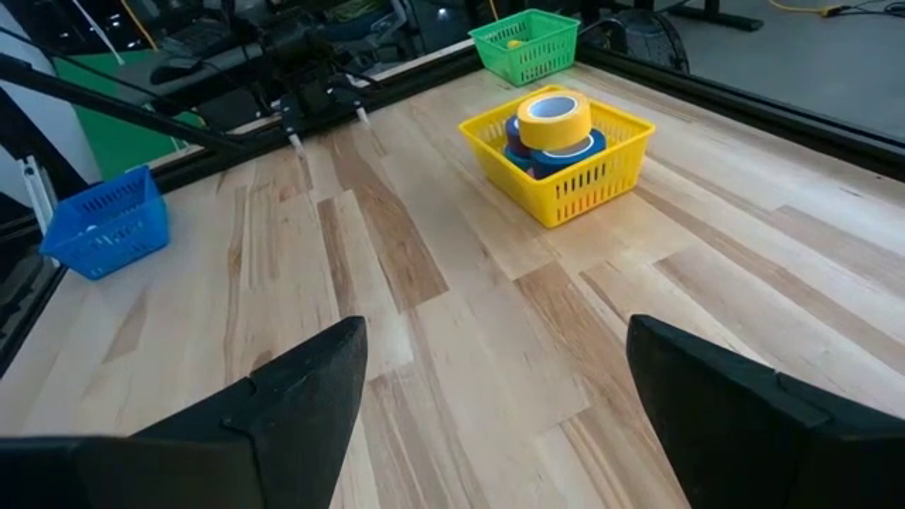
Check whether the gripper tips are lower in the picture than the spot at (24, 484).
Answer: no
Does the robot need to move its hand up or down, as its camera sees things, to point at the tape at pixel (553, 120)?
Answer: up
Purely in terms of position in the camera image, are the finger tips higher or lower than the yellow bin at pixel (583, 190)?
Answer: lower
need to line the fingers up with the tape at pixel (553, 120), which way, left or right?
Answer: right
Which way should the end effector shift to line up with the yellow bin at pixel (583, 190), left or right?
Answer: right
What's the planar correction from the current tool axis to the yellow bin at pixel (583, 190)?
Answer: right by 8.7 cm and down by 2.4 cm
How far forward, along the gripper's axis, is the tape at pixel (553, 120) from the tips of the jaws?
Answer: 28.0 cm
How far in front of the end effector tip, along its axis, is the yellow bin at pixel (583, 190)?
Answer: 26.2 cm
